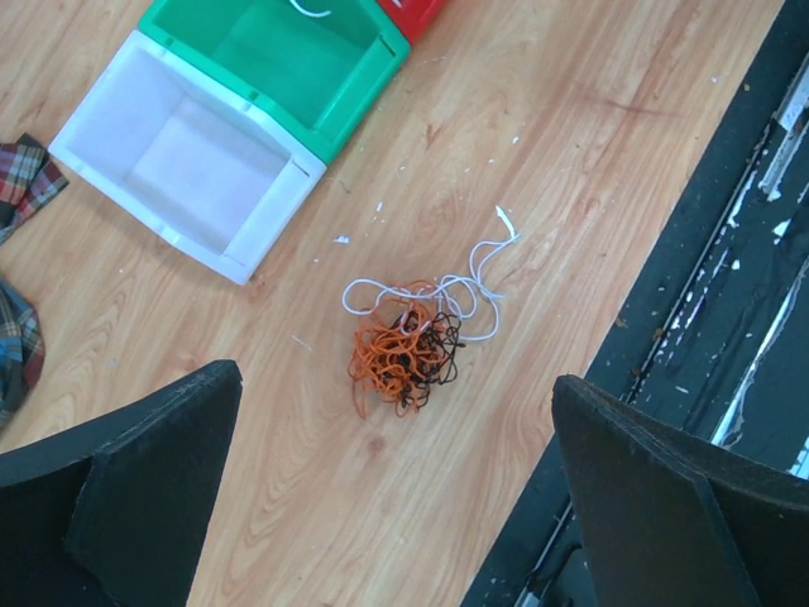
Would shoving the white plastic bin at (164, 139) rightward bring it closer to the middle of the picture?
yes
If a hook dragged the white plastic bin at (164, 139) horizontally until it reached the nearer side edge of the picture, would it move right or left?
left
